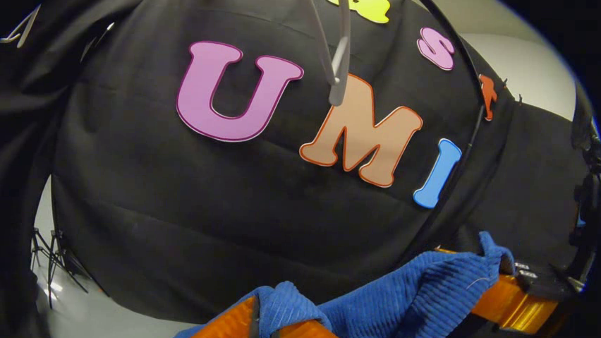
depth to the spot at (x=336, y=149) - 543 millimetres
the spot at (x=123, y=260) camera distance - 493 millimetres
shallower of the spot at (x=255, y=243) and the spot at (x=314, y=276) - The spot at (x=255, y=243)
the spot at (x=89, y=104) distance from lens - 399 millimetres
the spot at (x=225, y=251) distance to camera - 543 millimetres
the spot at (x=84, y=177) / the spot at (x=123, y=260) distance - 326 millimetres
